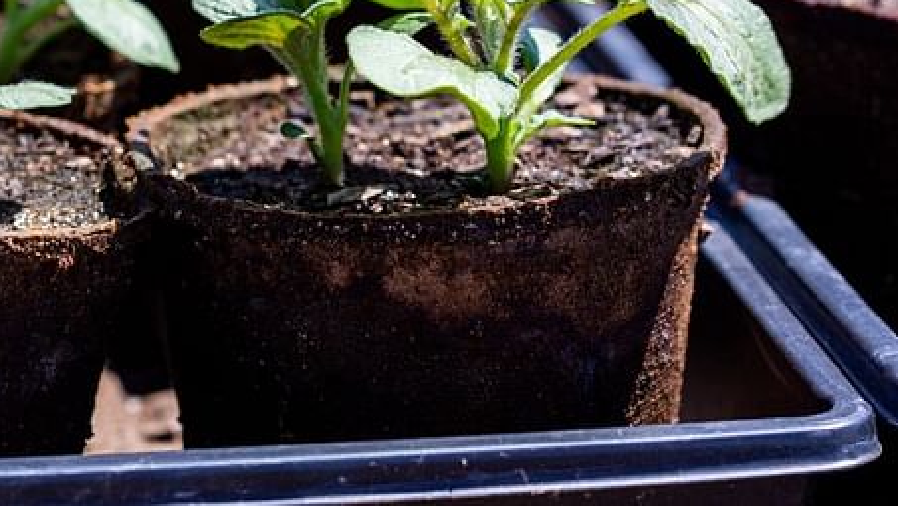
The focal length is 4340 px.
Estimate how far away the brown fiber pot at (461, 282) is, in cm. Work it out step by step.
Opposite edges: (154, 267), (702, 240)
Actual size ≈ 10.5 cm
Apparent size = √((702 − 154)² + (267 − 240)²) = 549 px
Depth = focal length × actual size ÷ apparent size = 4340 × 10.5 ÷ 549 = 83.0 cm
